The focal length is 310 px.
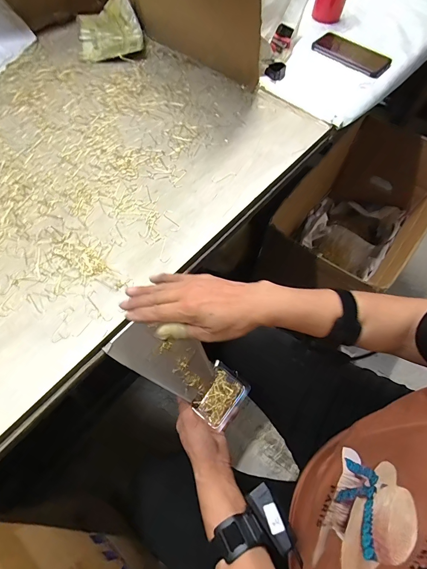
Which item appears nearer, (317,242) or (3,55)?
(3,55)

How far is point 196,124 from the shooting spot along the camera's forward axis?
569 mm

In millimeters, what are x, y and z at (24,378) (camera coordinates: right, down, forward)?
(-223, 111, 360)

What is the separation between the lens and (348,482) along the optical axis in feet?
1.088

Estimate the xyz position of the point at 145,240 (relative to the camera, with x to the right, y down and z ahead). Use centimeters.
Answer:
(-10.0, -6.5, 45.0)

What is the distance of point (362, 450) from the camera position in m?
0.340

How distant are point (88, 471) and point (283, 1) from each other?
1126mm

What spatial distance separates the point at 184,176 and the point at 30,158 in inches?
10.56

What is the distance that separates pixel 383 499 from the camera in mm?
260

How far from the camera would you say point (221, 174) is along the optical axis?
1.681 feet

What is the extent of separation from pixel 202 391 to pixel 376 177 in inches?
43.37

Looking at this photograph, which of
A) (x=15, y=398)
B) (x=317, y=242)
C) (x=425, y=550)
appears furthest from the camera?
(x=317, y=242)

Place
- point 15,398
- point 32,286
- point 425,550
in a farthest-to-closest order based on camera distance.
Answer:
point 32,286 → point 15,398 → point 425,550

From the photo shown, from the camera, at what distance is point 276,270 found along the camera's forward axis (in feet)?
2.889

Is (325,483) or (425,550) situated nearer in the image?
(425,550)

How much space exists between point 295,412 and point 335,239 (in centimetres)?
87.2

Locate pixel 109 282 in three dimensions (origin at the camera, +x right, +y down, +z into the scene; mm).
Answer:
(-141, -2, 416)

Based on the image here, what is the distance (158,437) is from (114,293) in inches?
25.61

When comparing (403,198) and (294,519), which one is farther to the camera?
(403,198)

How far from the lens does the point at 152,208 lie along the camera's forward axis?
0.476 m

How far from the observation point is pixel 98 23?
0.721m

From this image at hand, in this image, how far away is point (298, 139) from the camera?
1.809 ft

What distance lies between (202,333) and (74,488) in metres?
0.648
